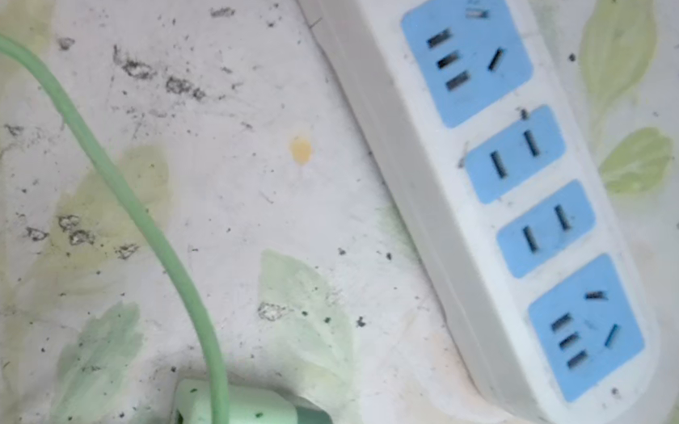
Q: For the spot at (460, 266) and the spot at (115, 161), whose distance to the camera is larger?
A: the spot at (460, 266)
Q: How far into the scene is the spot at (190, 18), counting from the camera?
A: about 17.6 cm
Q: Compute the depth of the spot at (71, 343) in camera coordinates.
A: about 15.2 cm
Q: Find the depth of the spot at (186, 39).
A: about 17.5 cm
Q: Could you estimate how far the spot at (531, 333) is from the camera?
A: about 19.3 cm
Q: Tell me the distance from the camera to the spot at (185, 102).
A: about 17.4 cm
